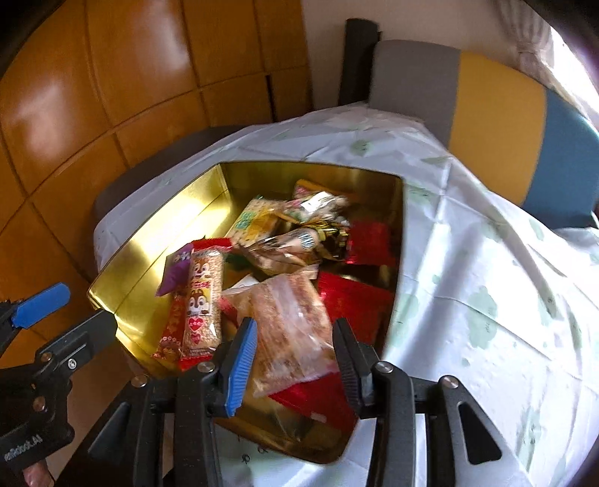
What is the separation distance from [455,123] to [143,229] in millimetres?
967

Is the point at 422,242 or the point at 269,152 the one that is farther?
the point at 269,152

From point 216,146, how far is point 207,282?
1.601 feet

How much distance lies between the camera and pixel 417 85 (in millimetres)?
588

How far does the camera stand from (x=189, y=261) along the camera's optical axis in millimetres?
200

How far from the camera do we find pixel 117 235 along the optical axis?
1.050 feet

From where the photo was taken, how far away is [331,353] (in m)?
0.13

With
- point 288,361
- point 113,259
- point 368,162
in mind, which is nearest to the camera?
point 288,361

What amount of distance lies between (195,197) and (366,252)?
0.809ft

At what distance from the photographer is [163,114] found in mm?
615

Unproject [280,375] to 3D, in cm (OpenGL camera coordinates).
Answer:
(-0.8, -6.8, -12.5)

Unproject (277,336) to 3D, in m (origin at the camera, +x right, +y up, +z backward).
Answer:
(-0.010, -0.045, -0.134)

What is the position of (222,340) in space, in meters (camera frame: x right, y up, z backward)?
(-0.055, -0.060, -0.163)

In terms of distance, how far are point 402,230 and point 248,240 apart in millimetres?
149

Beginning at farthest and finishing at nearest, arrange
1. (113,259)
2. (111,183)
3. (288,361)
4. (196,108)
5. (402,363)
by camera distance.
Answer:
(196,108) → (111,183) → (113,259) → (402,363) → (288,361)

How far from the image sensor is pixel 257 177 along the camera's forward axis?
1.038 ft

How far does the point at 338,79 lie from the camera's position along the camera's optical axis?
986 mm

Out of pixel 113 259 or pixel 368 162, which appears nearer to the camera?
pixel 113 259

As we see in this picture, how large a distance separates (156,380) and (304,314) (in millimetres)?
98

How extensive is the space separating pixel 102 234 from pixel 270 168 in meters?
0.36

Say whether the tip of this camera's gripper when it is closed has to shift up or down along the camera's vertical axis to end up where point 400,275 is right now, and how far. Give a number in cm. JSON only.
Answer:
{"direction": "up", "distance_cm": 2.7}

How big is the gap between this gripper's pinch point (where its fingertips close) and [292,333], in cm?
0.9

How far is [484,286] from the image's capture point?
0.18 meters

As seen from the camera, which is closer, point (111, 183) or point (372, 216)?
point (372, 216)

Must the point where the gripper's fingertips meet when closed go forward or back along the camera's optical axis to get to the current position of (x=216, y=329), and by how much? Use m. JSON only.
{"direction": "forward", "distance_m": 0.031}

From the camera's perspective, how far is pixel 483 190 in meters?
0.27

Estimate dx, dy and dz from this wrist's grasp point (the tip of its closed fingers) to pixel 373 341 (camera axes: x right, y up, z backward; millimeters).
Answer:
(56, -21, -22)
